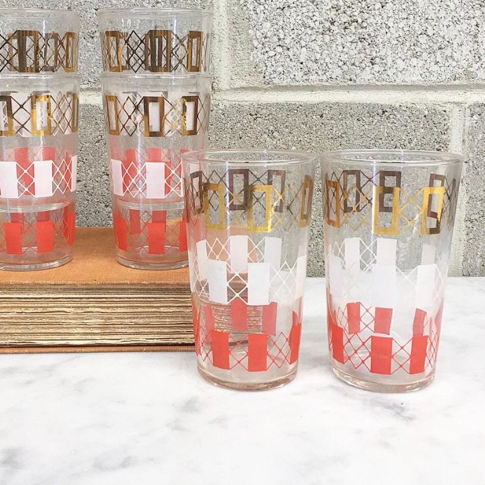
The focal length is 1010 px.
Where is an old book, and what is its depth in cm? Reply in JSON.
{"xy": [47, 304], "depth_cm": 54.9}
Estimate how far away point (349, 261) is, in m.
0.501
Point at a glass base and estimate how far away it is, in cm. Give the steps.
Pixel: (381, 386)
Endpoints: (333, 372), (425, 387)
Span in pixels = sqrt((425 - 333)**2 + (387 - 372)**2) = 93 px
True span ~ 4.7 cm
Distance from the camera = focal length * true span / span in pixels = 1010 * 4.7 / 93 = 51.0 cm
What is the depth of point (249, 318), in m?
0.499
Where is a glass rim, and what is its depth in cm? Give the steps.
Pixel: (402, 160)
Endpoints: (320, 156), (463, 159)
Span in pixels = sqrt((463 - 320)**2 + (159 - 156)**2) = 143 px
True span ~ 7.3 cm
Distance from the camera = focal length * true span / span in pixels = 1010 * 7.3 / 143 = 51.6 cm
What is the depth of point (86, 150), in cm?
68.2
